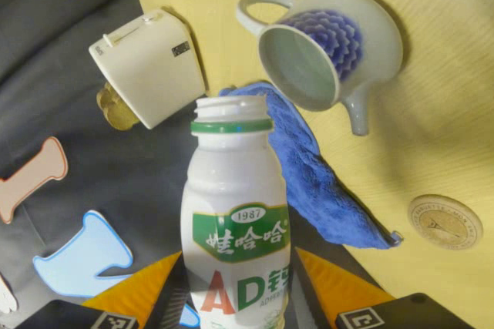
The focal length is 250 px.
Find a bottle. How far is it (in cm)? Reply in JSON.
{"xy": [233, 212], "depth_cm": 9.7}
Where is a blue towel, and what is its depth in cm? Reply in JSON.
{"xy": [328, 208], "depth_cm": 35.9}
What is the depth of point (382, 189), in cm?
26.3
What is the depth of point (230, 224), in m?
0.10
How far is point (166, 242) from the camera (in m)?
0.49
